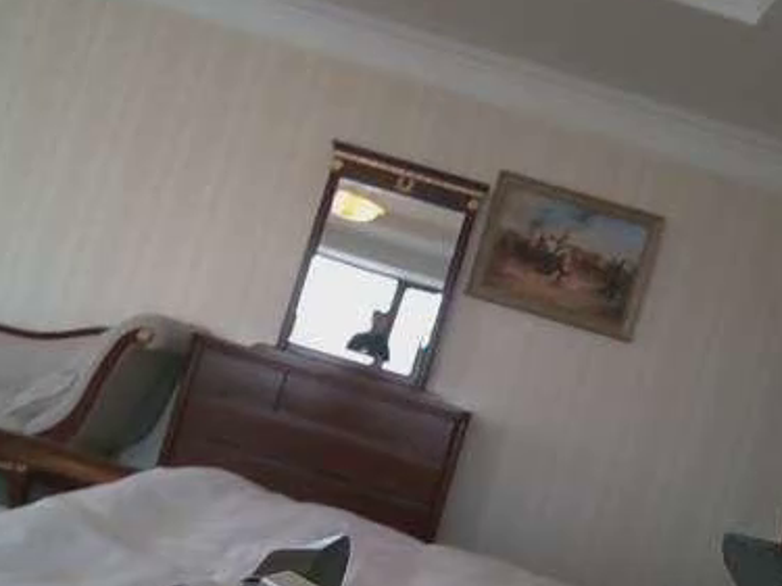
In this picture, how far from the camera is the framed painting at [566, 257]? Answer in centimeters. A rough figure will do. Estimated at 376 cm.
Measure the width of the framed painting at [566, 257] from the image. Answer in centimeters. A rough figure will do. 77 cm or so.
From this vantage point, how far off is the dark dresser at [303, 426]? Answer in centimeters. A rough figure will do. I'd estimate 323 cm.
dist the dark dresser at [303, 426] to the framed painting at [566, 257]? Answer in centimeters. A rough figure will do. About 140 cm, straight-line.
